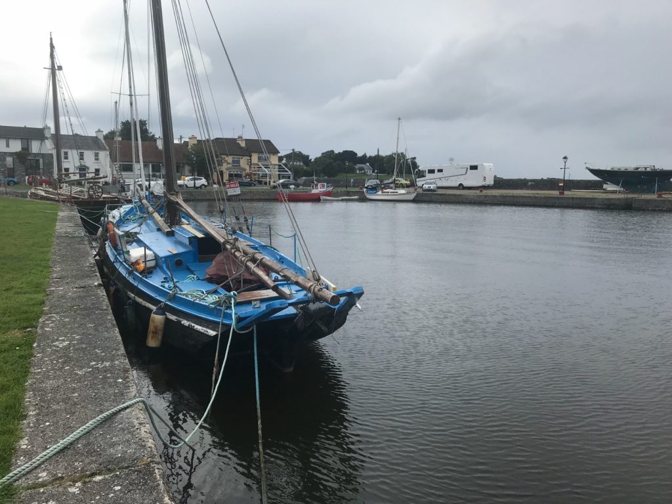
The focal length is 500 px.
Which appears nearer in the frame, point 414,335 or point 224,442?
point 224,442

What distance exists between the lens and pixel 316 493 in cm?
670

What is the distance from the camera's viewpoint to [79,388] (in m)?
6.12

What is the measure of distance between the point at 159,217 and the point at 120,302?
315cm

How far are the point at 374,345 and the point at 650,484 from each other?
6.28 m

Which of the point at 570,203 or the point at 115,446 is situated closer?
the point at 115,446

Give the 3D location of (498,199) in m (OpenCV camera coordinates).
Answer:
(19.74, -6.42, 60.81)

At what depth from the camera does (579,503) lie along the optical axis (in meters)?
6.59

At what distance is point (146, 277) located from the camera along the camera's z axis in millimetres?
11523

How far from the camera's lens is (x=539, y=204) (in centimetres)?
5825

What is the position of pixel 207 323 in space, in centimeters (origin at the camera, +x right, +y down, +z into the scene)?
(-232, 129, 901)

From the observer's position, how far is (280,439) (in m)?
7.87

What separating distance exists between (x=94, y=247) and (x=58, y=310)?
12.2m

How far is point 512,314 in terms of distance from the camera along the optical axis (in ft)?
49.1

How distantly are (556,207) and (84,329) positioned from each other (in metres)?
56.4

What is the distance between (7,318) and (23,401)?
10.6 ft

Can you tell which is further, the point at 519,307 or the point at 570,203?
the point at 570,203

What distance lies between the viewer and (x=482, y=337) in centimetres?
1285

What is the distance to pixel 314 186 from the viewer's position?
7525 cm

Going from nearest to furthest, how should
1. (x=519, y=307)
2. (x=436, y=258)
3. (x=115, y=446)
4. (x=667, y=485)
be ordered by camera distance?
(x=115, y=446) < (x=667, y=485) < (x=519, y=307) < (x=436, y=258)

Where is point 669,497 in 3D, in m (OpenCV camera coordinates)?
(4.47, 3.29, 6.70)

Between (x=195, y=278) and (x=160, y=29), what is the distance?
25.2 ft

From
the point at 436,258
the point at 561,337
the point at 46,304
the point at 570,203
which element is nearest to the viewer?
the point at 46,304
